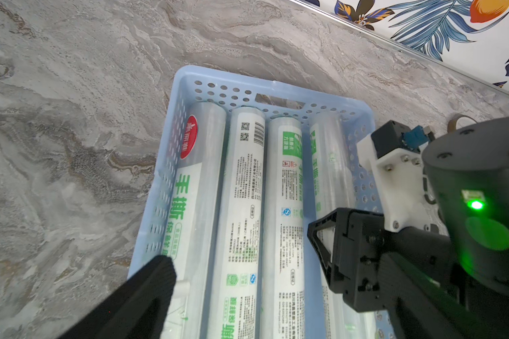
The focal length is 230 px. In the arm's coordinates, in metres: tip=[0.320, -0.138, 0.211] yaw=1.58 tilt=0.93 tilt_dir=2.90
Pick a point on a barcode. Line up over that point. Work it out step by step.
Barcode: pixel (259, 133)
Going straight down, the gripper lands at: (231, 257)
Error right in the picture ≈ 0.024 m
Error up in the picture ≈ 0.132 m
Picture right, in the arm's axes = (cos(yaw), sin(yaw)) = (cos(1.58), sin(1.58)) = (-0.009, 1.000)
Picture up, in the arm's axes = (-sin(yaw), cos(yaw)) = (-1.000, -0.009)
Move = error right × picture right + error up × picture up = 0.024 × (-0.009, 1.000) + 0.132 × (-1.000, -0.009) = (-0.132, 0.023) m
Goal = tip + move = (0.320, -0.138) + (-0.132, 0.023) = (0.188, -0.115) m
Length of the move = √((-0.132)² + 0.023²) = 0.134 m
Lined up before the move (within 0.02 m)? 0.134 ≥ 0.02, so no
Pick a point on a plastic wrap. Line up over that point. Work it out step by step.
Plastic wrap: pixel (239, 217)
Going straight down, the gripper lands at: (231, 257)
Error right in the picture ≈ 0.005 m
Error up in the picture ≈ 0.036 m
Picture right, in the arm's axes = (cos(yaw), sin(yaw)) = (cos(1.58), sin(1.58)) = (-0.009, 1.000)
Picture up, in the arm's axes = (-sin(yaw), cos(yaw)) = (-1.000, -0.009)
Move = error right × picture right + error up × picture up = 0.005 × (-0.009, 1.000) + 0.036 × (-1.000, -0.009) = (-0.036, 0.005) m
Goal = tip + move = (0.320, -0.138) + (-0.036, 0.005) = (0.284, -0.133) m
Length of the move = √((-0.036)² + 0.005²) = 0.036 m
Lined up before the move (within 0.02 m)? 0.036 ≥ 0.02, so no
